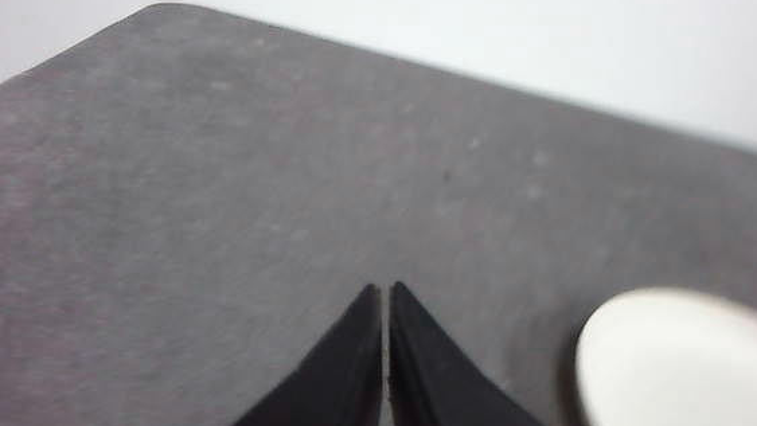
Question: How far forward must the end effector still travel before its fingertips draw even with the white plate at (693,383)? A rough figure will do.
Answer: 0.17m

Question: Please report the left/right offset of the white plate at (693,383) from the gripper. A rough figure will do.
Answer: 0.17m right

Question: up or down, end-effector frame, gripper line to the white plate at (693,383), how far
A rough figure will do.
Answer: 0.17m down

